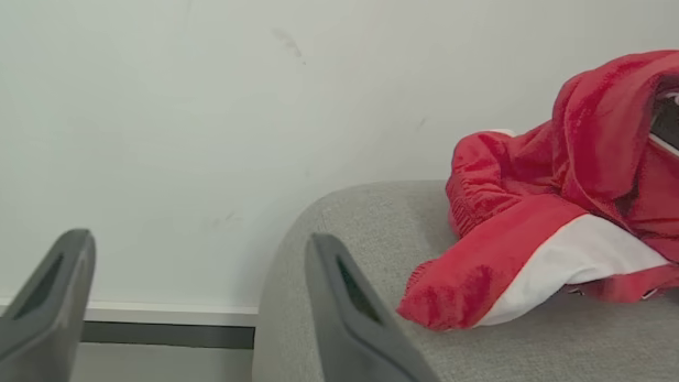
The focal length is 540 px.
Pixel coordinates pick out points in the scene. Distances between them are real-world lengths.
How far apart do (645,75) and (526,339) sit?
153 mm

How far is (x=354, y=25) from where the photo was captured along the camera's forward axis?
0.59 meters

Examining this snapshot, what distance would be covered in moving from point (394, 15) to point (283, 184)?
22.2 cm

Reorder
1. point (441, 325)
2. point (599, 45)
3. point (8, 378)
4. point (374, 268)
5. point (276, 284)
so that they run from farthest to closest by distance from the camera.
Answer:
point (599, 45)
point (276, 284)
point (374, 268)
point (441, 325)
point (8, 378)

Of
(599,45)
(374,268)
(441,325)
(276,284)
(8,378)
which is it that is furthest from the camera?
(599,45)

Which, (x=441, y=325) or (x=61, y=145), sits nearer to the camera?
(x=441, y=325)

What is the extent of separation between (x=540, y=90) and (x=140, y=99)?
0.45 m

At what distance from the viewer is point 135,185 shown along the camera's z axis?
2.033 feet

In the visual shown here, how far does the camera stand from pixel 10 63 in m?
0.52

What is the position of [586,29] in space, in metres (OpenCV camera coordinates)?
(0.254, -0.171, 0.646)

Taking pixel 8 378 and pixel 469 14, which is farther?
pixel 469 14

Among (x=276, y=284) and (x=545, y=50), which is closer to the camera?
(x=276, y=284)

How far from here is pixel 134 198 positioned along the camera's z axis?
62.8cm

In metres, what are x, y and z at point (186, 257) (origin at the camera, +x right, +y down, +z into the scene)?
(-0.199, 0.086, 0.680)

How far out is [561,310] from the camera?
352 millimetres

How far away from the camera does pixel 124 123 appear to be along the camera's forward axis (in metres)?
0.58

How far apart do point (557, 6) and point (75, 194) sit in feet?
1.88

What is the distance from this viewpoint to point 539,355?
32.2 centimetres

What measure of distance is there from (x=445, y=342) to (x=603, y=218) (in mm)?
111

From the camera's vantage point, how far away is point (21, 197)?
59.4 centimetres

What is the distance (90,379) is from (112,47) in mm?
429

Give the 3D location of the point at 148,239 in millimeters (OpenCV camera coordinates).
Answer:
(-244, 61, 656)

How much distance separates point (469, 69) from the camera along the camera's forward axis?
0.64 metres
